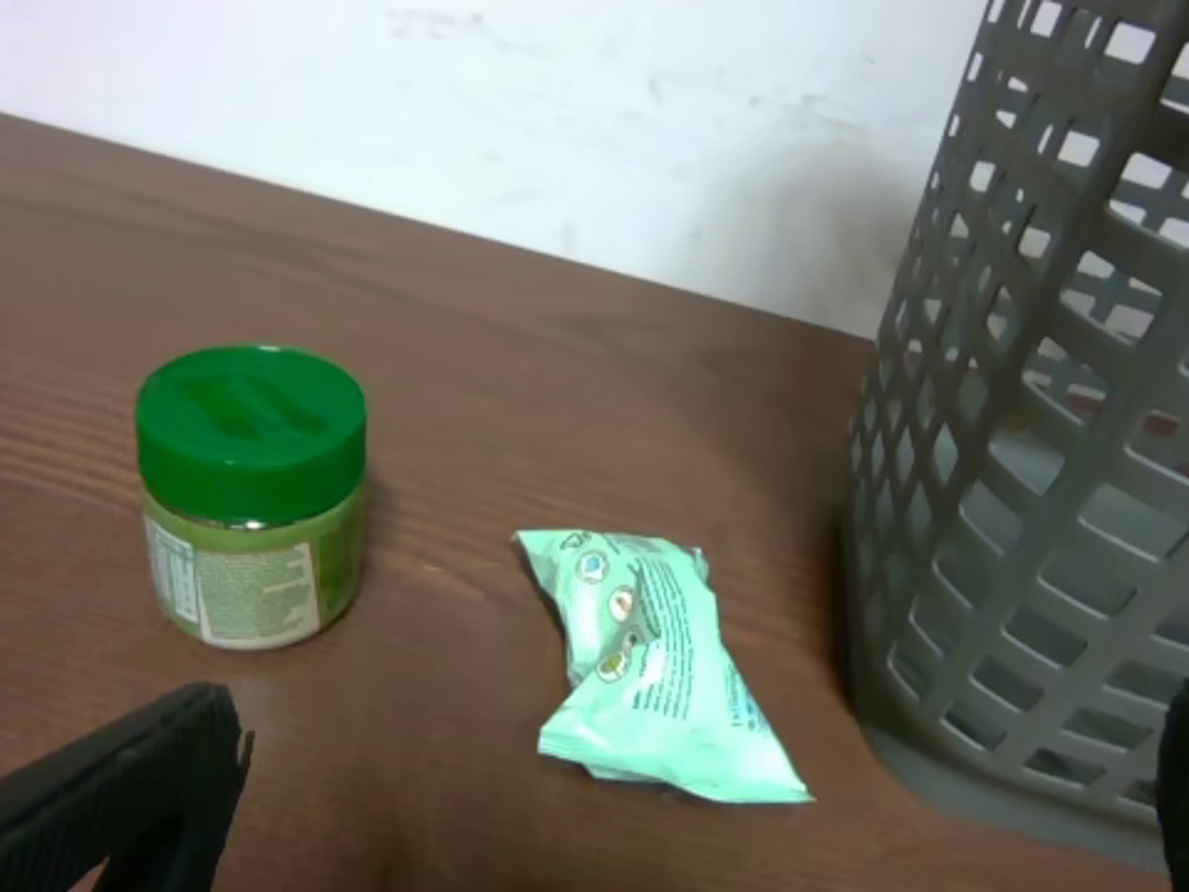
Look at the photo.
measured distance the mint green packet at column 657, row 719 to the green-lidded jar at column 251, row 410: 0.154m
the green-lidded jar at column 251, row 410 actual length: 0.098m
